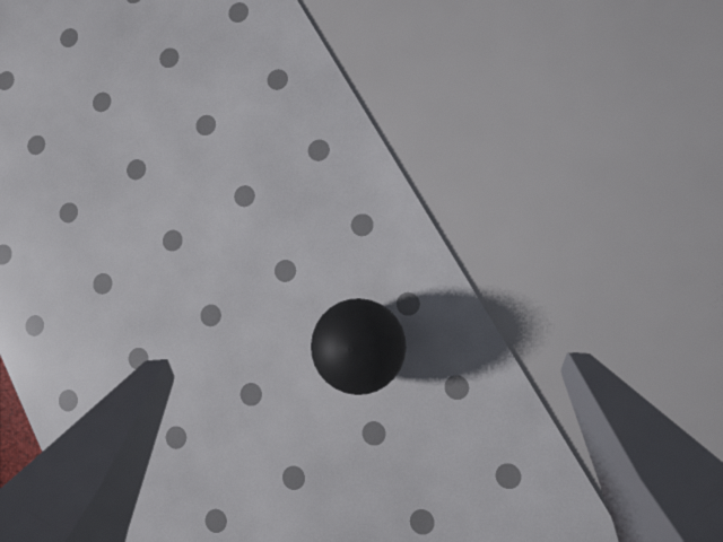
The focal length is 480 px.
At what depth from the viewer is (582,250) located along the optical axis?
21.1 centimetres

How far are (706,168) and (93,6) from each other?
1.023 feet

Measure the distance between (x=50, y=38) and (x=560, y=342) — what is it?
0.994 feet

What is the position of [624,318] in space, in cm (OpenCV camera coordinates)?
(11.3, 2.1, 20.6)

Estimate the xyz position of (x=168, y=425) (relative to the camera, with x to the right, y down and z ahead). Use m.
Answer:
(-0.092, 0.074, 0.230)

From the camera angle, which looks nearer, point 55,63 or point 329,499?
point 329,499

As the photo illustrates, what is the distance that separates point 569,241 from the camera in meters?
0.212

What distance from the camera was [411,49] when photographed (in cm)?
23.0

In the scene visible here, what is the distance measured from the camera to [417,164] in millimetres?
225

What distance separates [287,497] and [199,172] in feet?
0.528

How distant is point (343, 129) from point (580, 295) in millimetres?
132

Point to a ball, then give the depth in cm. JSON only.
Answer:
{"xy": [358, 347], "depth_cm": 18.1}

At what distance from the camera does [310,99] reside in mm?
234

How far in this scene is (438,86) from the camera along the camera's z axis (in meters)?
0.227

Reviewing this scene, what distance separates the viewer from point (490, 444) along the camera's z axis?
20.8 cm

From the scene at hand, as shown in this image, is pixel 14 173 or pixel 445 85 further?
pixel 14 173

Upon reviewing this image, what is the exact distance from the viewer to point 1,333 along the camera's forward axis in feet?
0.812
